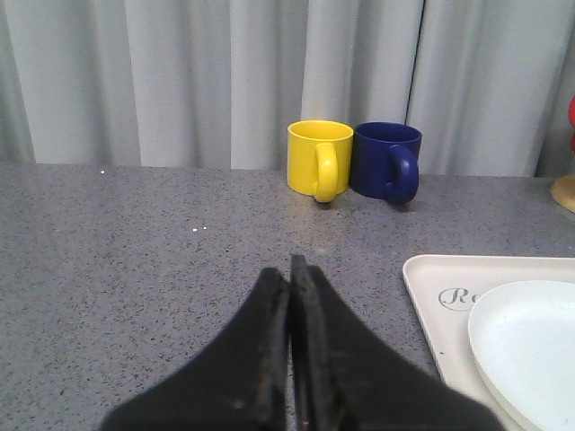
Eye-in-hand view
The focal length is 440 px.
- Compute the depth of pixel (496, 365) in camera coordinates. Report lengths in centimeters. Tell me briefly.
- Pixel (496, 365) has a depth from the camera of 33.4 centimeters.
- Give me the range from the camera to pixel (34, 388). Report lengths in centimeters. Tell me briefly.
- The range from the camera to pixel (34, 388) is 30.8 centimeters.
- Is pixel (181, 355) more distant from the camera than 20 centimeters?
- yes
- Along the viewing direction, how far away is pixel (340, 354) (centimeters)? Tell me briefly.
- From the viewpoint of this photo, pixel (340, 354) is 7.4 centimeters away.
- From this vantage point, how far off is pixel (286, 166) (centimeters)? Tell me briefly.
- Relative to the camera, pixel (286, 166) sits at a depth of 68.6 centimeters.
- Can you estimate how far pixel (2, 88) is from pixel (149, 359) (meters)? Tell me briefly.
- A string stretched from pixel (149, 359) to pixel (2, 88) would measure 0.543 meters.
